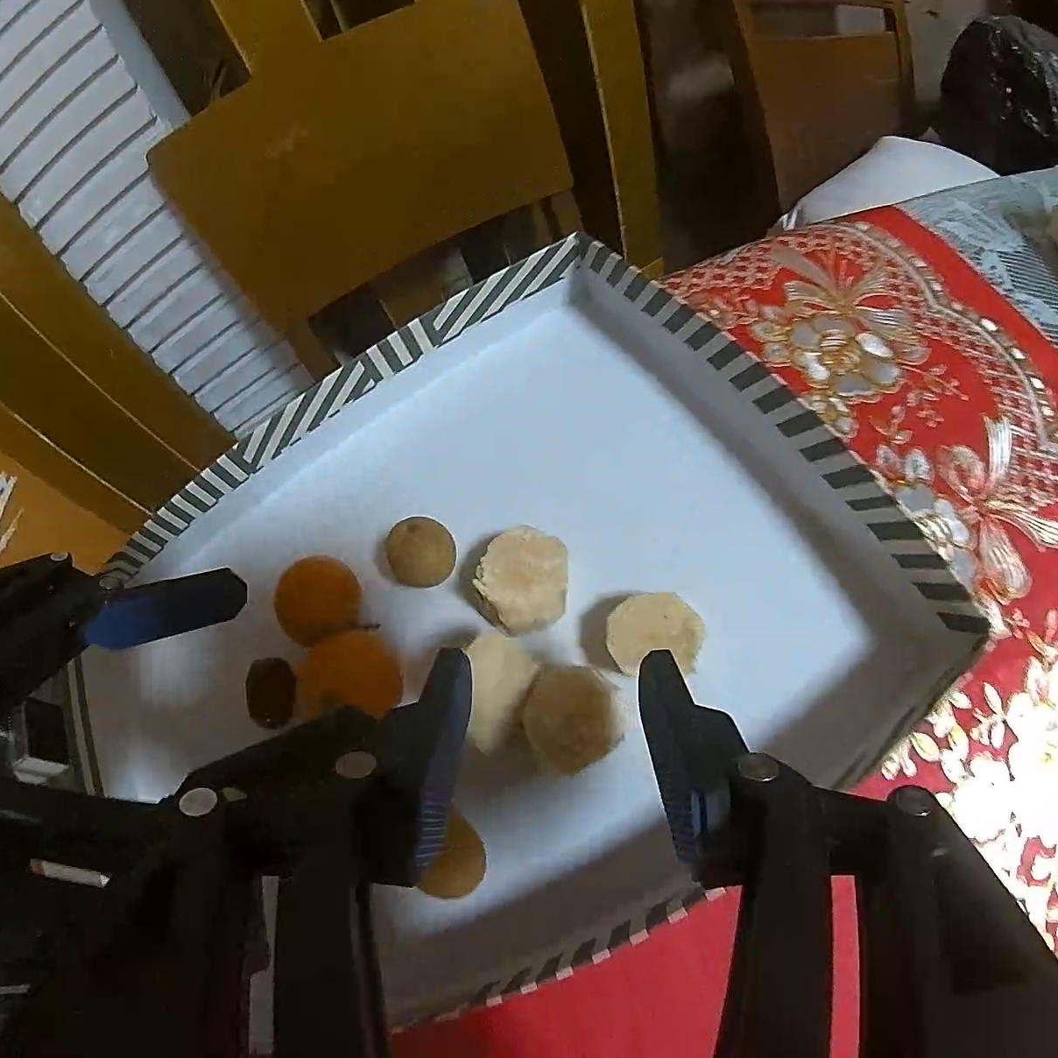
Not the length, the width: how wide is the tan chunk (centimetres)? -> 3.1
